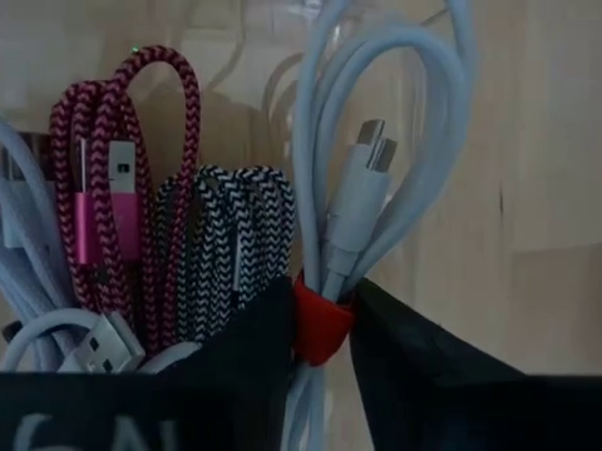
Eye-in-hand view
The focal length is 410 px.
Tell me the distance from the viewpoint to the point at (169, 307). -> about 9.2 cm
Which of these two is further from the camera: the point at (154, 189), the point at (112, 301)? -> the point at (154, 189)
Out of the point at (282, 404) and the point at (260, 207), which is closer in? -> the point at (282, 404)
